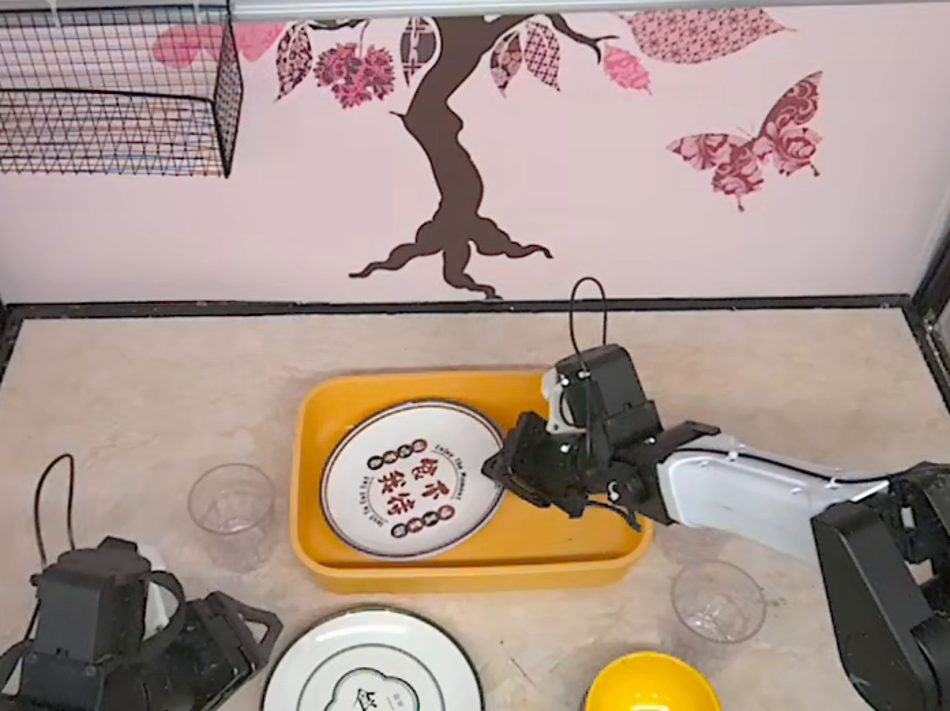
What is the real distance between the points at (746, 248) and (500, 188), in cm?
31.7
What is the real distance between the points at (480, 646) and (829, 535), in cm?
46.3
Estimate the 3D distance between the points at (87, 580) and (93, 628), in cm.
2.8
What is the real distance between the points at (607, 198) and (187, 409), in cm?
55.8
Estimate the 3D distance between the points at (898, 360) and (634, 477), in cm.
60.3
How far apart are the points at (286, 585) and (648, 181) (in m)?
0.62
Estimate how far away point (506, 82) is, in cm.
105.9
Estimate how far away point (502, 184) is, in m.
1.17
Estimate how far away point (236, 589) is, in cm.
99.3
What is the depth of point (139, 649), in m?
0.63
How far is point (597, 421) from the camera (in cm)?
80.9
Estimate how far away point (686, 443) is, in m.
0.75
